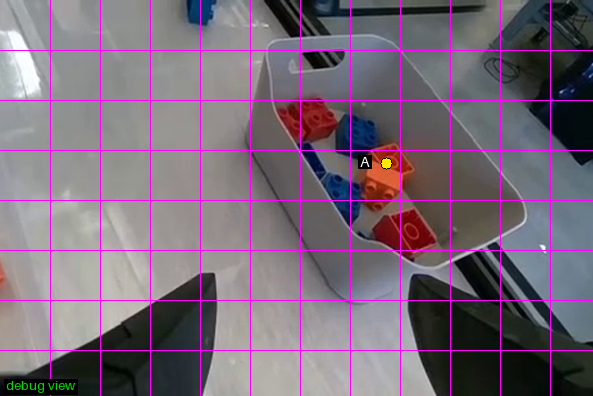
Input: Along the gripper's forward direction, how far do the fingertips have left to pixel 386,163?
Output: ~25.1 centimetres
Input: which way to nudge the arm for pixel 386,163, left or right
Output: right
